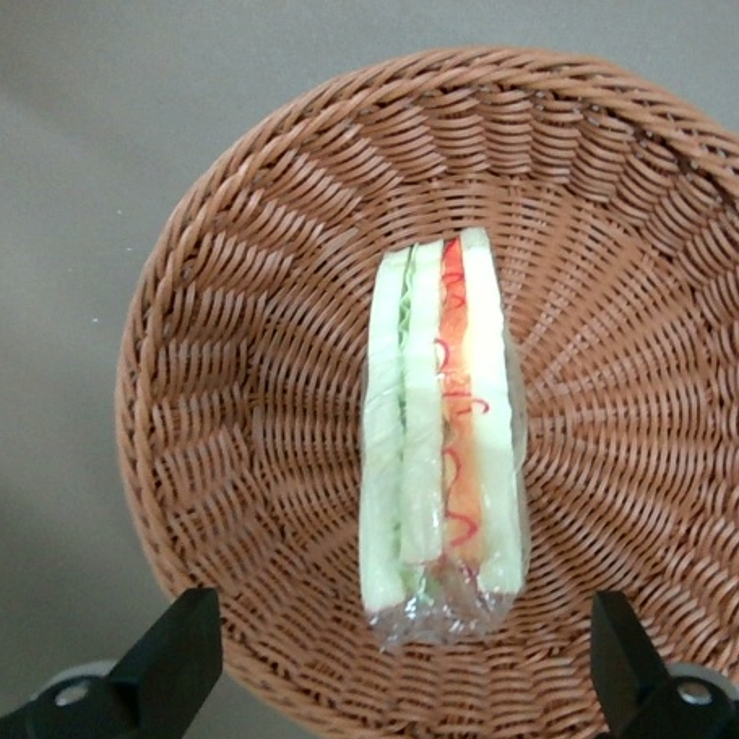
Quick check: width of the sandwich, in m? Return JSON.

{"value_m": 0.054}

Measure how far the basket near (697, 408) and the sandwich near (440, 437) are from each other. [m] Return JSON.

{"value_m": 0.139}

